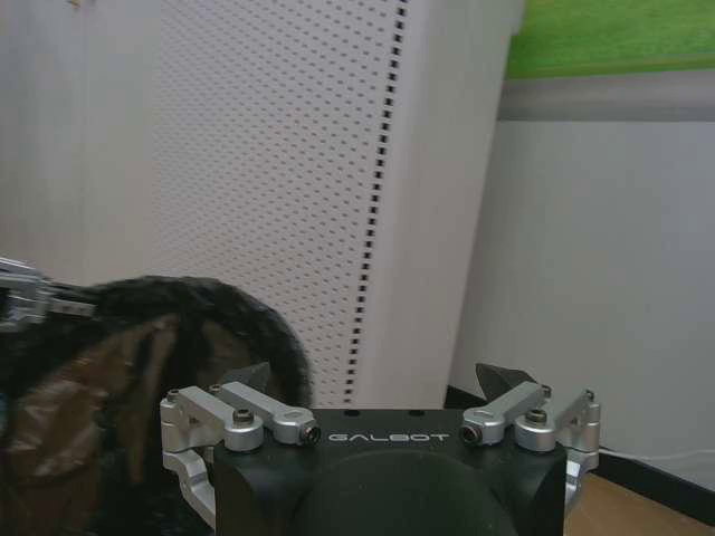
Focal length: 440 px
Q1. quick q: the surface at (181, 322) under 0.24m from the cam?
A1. No

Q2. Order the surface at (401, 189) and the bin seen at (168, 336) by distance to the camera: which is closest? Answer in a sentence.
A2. The bin seen at (168, 336) is nearer.

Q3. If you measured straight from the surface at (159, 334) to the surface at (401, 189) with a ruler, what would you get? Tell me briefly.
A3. About 0.34m apart.

